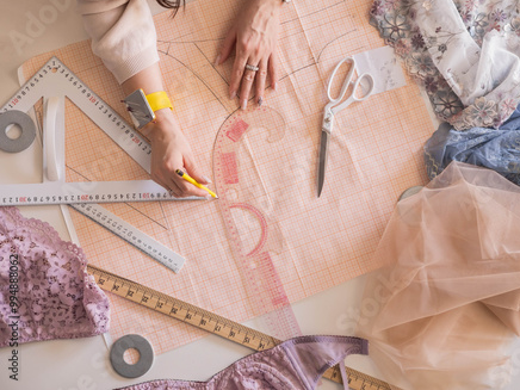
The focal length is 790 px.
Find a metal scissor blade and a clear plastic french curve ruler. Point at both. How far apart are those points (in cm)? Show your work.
Metal scissor blade: at (322, 161), depth ≈ 114.3 cm
Clear plastic french curve ruler: at (252, 217), depth ≈ 113.4 cm
Gap across the image ≈ 12.9 cm
Depth gap = 114.3 − 113.4 = 0.9 cm
Straight-line distance = √(gap across the image² + depth gap²) = √(12.9² + 0.9²) = 12.9 cm
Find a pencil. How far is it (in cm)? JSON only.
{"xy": [196, 183], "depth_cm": 109.7}
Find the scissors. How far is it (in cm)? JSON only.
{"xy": [336, 109], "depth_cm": 115.3}
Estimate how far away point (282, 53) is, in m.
1.168
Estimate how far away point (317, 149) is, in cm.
115.2
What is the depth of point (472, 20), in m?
1.170
